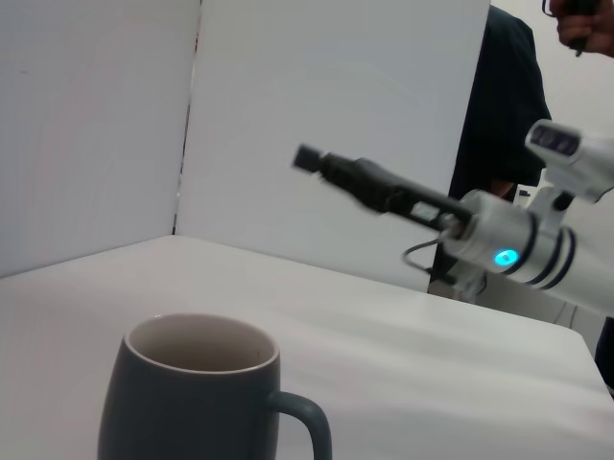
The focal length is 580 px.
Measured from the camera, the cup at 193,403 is 266mm away.
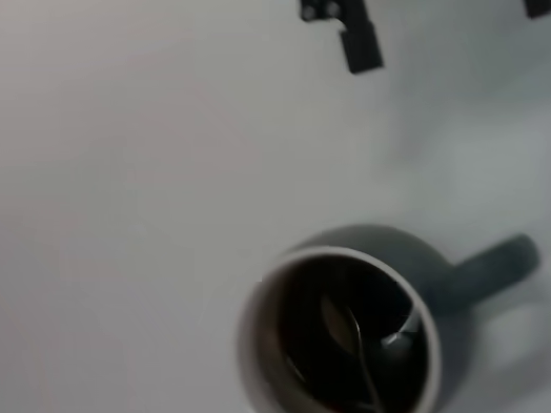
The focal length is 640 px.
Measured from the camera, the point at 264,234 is 335mm away.
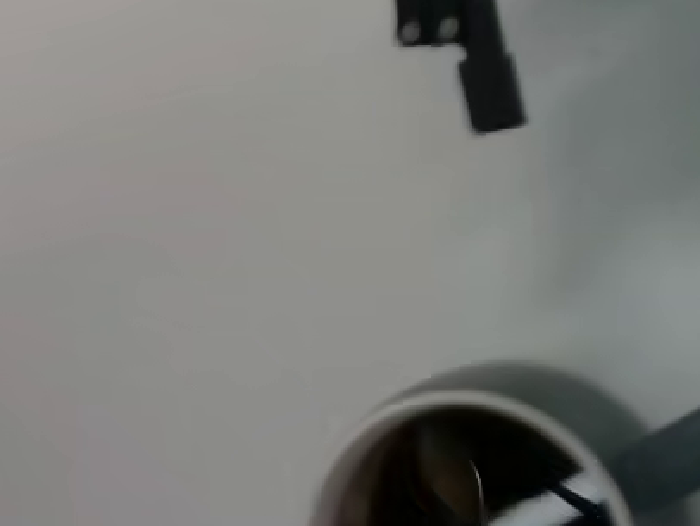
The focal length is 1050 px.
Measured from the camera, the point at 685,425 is 245mm away.
